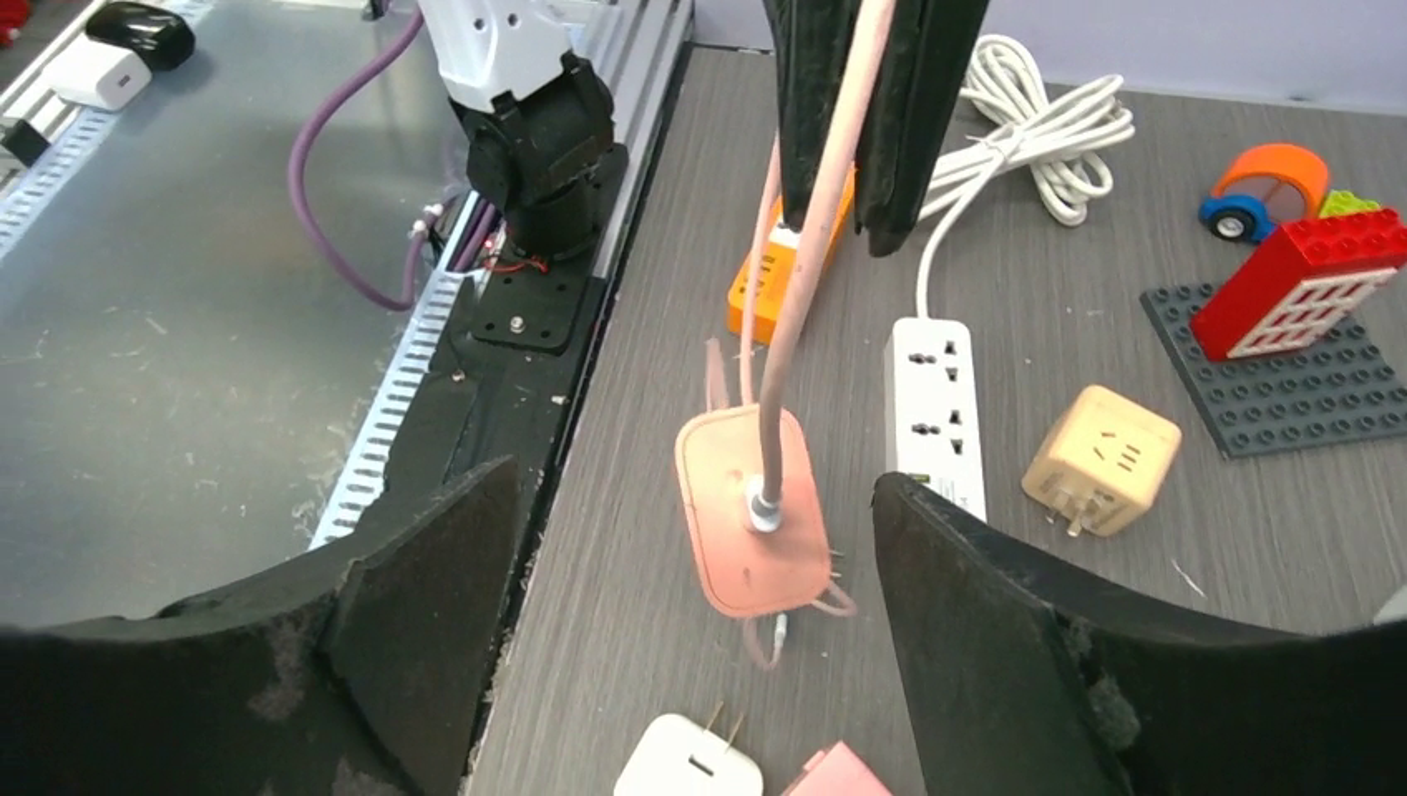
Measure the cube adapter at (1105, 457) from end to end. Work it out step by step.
Real size ≈ 7.9 cm
Opposite edges: (1069, 526), (1135, 403)
Apparent size = √((1135 − 1069)² + (526 − 403)²) = 140 px
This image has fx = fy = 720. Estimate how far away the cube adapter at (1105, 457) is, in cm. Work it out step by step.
Depth = focal length × real size ÷ apparent size = 720 × 7.9 ÷ 140 = 40.6 cm
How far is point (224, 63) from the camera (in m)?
0.66
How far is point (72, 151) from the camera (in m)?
0.61
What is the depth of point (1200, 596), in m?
0.40
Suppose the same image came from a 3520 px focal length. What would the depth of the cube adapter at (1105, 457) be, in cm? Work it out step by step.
Depth = focal length × real size ÷ apparent size = 3520 × 7.9 ÷ 140 = 198.6 cm
